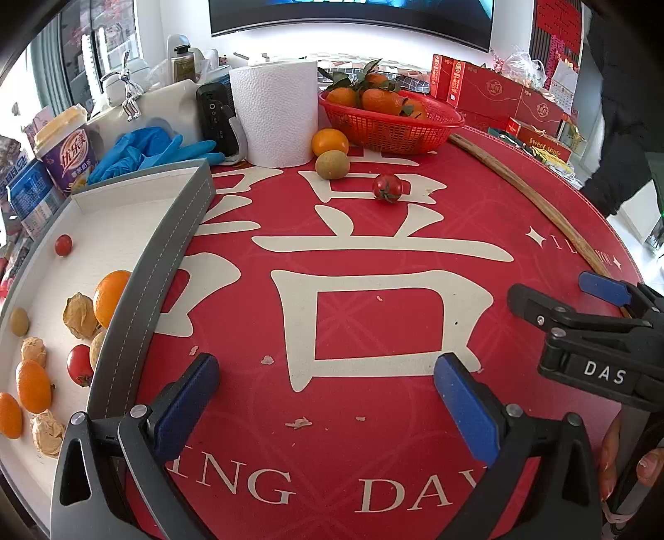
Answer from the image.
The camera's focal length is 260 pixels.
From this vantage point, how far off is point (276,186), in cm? About 19.8 cm.
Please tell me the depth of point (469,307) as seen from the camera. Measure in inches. Approximately 5.1 in.
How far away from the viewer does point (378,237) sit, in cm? Roughly 16.2 cm.
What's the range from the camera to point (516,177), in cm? The camera is 22.0 cm from point (516,177).
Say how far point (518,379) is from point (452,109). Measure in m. The distance is about 0.295 m.
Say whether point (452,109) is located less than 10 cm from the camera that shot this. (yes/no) No.
